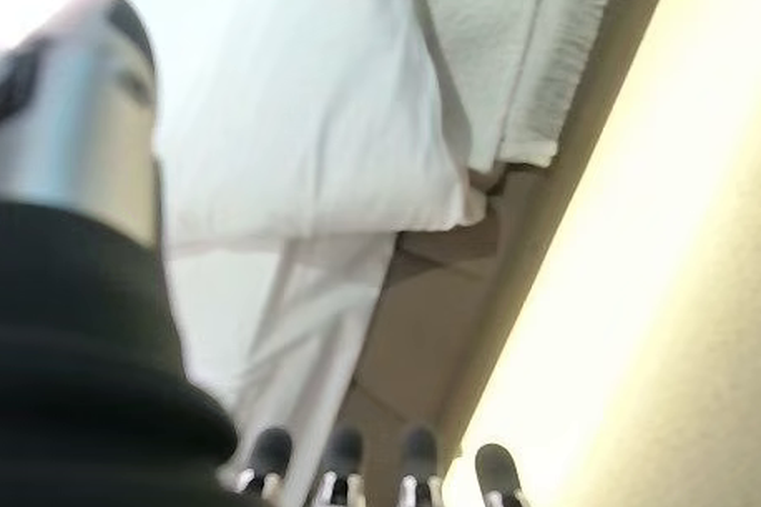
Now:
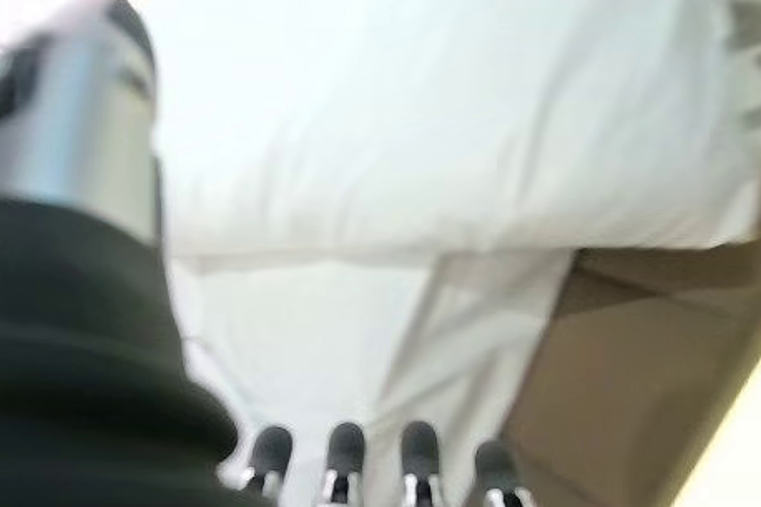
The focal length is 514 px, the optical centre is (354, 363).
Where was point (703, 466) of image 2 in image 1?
[484, 390]
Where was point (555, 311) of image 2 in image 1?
[385, 282]
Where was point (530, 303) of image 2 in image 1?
[365, 276]
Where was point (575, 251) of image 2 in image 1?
[395, 236]
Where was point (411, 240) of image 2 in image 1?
[257, 229]
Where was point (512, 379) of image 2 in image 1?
[356, 337]
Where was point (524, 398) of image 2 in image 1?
[366, 350]
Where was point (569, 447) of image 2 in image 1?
[392, 384]
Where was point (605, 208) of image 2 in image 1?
[374, 203]
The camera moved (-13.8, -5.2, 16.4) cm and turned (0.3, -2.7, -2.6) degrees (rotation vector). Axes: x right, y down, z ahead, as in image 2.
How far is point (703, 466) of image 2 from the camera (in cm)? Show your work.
In image 1: (484, 390)
Lens distortion: too large to triangulate
Depth ≈ 52.2 cm
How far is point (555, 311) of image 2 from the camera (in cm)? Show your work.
In image 1: (385, 282)
Lens distortion: small
Without the rotation = (385, 282) rotated by (-0.3, 2.7, 2.6) degrees = (413, 286)
Shift in x = 413 - 555 = -142 px
Pixels from centre = 413 - 354 = 59 px
Depth = (focal length · move right - pixels from centre · move ahead) / shift = (514 · (-13.8) - 59 · 16.4) / (-142) = (-7093.2 - 967.6) / (-142) = -8060.8 / (-142) = 56.8 cm
